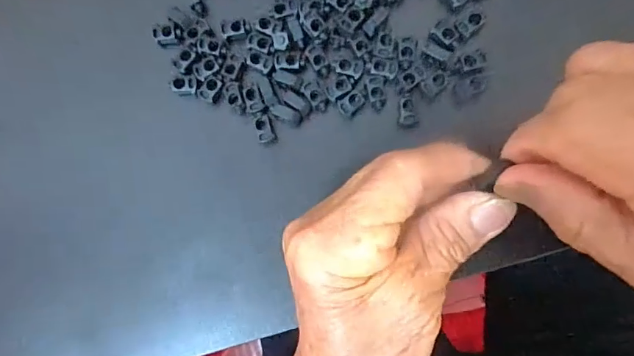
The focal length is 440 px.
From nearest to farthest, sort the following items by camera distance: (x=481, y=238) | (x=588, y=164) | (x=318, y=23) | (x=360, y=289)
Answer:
(x=588, y=164)
(x=360, y=289)
(x=481, y=238)
(x=318, y=23)

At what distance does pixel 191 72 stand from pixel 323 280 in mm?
141

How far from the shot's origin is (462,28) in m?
0.22

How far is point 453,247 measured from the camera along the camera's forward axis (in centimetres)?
16.3

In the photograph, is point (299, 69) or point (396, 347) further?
point (299, 69)

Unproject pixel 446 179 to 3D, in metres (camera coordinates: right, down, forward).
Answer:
(0.047, 0.001, 0.161)

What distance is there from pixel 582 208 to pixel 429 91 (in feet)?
0.33

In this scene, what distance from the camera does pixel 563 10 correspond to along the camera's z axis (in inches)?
8.89

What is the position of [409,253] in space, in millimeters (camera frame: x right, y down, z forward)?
(33, 27, 158)

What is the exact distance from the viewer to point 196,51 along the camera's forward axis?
0.23 meters

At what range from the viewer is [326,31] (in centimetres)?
22.1

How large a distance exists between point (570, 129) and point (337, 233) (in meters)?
0.07

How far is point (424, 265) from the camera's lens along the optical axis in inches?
6.15

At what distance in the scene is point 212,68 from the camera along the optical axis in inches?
8.99

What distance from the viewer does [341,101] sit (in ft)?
0.72

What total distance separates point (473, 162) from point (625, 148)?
0.05 metres

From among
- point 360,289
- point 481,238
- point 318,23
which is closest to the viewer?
point 360,289

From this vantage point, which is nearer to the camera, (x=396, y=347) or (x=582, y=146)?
(x=582, y=146)

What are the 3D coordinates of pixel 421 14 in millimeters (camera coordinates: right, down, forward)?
(56, -87, 234)

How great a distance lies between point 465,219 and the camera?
16.4cm

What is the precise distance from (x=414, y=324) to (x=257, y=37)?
0.16 m

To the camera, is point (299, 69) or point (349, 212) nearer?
point (349, 212)

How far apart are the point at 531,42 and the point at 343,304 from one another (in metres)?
0.17
